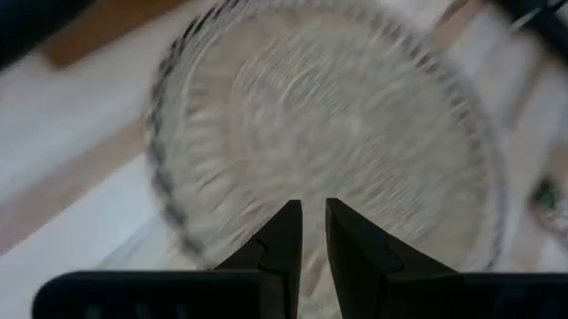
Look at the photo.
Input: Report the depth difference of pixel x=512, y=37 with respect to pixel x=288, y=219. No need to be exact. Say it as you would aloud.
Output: Thirty-six centimetres.
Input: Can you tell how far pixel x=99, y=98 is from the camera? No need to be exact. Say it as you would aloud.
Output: Twenty-four centimetres.
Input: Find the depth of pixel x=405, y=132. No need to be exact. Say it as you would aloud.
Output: Thirty-two centimetres.
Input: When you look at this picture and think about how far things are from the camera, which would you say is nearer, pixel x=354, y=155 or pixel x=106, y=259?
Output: Pixel x=106, y=259.
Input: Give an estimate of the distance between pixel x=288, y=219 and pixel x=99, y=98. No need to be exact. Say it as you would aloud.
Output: Twenty-two centimetres.
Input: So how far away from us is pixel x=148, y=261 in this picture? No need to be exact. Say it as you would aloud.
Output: Twenty-one centimetres.
